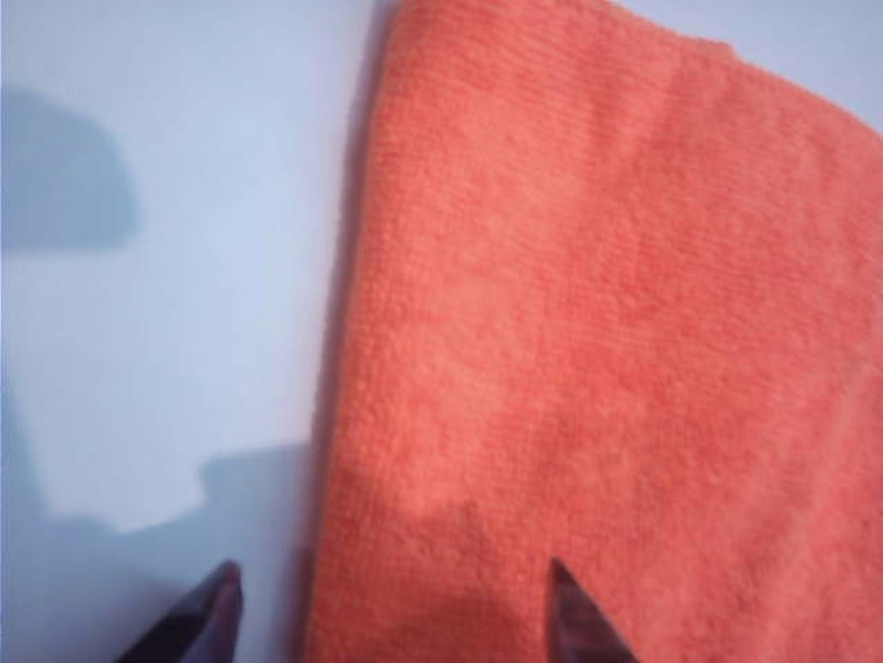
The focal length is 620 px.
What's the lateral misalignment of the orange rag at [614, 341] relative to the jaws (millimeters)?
43 millimeters to the right.
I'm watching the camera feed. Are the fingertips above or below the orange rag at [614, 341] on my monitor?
Below.
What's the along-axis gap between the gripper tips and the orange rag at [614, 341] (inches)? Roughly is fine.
2 inches.
